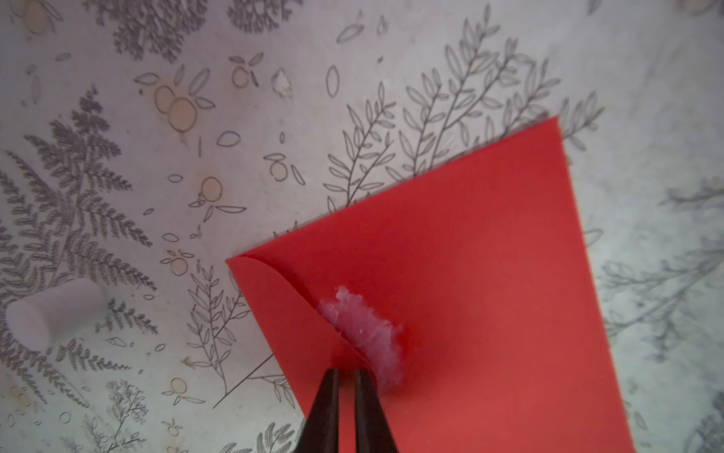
Of the two upright gridlines in a rule-of-thirds overlay, which one, right or left, is closer to the white cylinder at (71, 307)?
left
Suppose wrapping paper unrolled sideways across the frame reached the red envelope at (458, 252) first and the white cylinder at (71, 307) second. Which edge, right or left, did it start at?
right
